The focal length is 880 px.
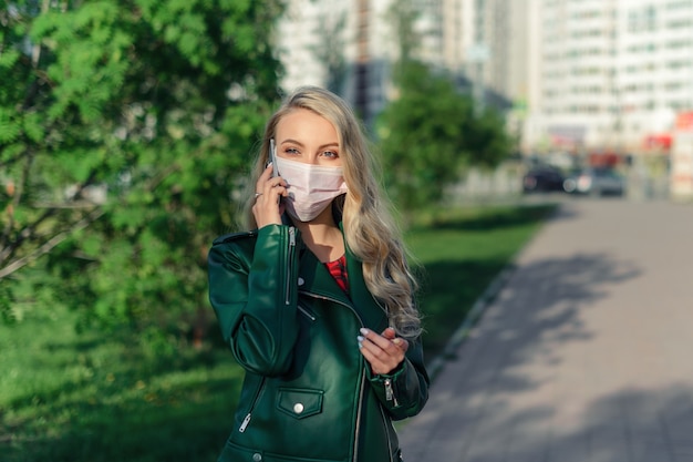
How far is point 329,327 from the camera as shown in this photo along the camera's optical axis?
2.12 m

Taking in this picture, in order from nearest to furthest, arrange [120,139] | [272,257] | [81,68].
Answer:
[272,257], [81,68], [120,139]

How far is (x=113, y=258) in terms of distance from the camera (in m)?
5.79

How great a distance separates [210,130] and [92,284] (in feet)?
4.79

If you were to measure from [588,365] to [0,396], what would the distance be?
15.9 ft

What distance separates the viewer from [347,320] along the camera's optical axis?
2123 mm

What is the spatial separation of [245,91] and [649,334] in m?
5.11

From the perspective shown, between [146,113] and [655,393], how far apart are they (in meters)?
4.38

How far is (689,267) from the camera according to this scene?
46.8 ft

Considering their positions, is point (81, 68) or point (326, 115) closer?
point (326, 115)

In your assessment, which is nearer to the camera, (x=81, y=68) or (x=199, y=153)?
(x=81, y=68)

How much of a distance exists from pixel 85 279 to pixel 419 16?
54.9 m

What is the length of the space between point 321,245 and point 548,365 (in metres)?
5.79

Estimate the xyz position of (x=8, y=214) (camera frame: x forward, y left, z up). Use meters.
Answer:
(5.29, 2.04, 0.10)

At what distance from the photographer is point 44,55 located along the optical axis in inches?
214

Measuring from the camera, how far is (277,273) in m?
2.04

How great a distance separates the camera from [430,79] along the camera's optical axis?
22781mm

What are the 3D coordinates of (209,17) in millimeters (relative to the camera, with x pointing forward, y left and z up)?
(5953, 930, 1453)

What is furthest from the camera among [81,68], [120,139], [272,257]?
[120,139]

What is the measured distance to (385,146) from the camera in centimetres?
2031

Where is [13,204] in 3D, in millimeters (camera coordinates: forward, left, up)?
(5289, 2010, 161)

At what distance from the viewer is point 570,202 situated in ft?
115

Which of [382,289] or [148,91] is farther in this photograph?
[148,91]
